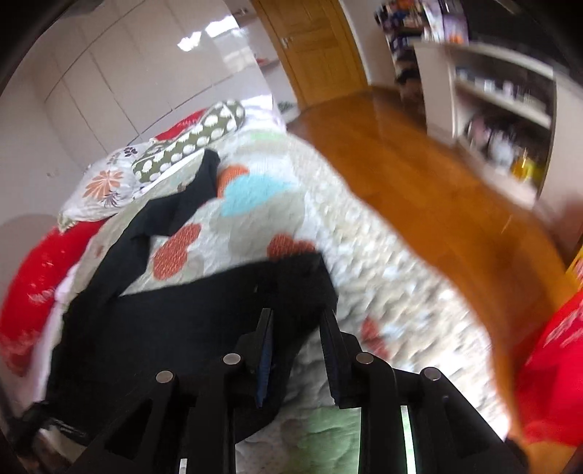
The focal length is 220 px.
Checking the point at [253, 318] against the point at [437, 126], the farther from the camera turns out to be the point at [437, 126].
From the viewpoint of this photo, the pants at [175, 328] is 19 cm away.
The point at [348, 222] appears at a camera distance of 24 cm.
The direct distance between the point at [400, 139] and the pants at [175, 328] works out to 158 cm.
Seen from the camera, of the point at [115, 307] and the point at [153, 128] the further one is the point at [153, 128].
The point at [400, 139] has a depth from the camera of 123 cm.
The distance from the camera to the point at [246, 316] is 17 cm.
From the point at [246, 316] to the point at [153, 128] it is 222 cm.
